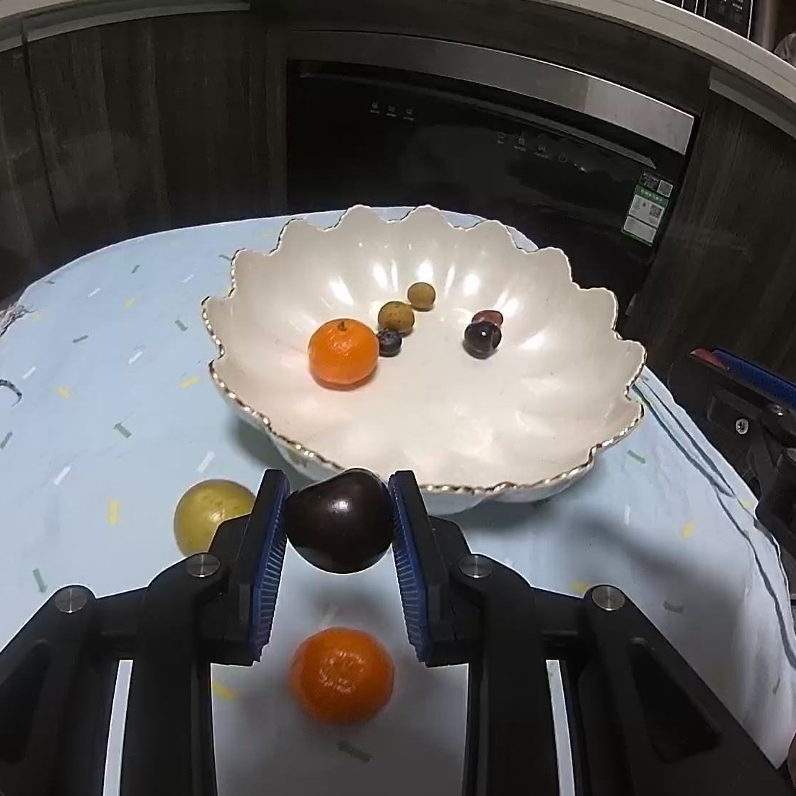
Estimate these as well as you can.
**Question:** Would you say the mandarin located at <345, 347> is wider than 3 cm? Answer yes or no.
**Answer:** yes

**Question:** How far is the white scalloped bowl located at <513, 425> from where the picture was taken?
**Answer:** approx. 27.5 cm

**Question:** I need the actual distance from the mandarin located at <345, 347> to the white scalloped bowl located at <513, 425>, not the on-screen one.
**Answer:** approx. 12.3 cm

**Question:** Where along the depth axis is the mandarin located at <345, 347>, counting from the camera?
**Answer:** approx. 28.4 cm

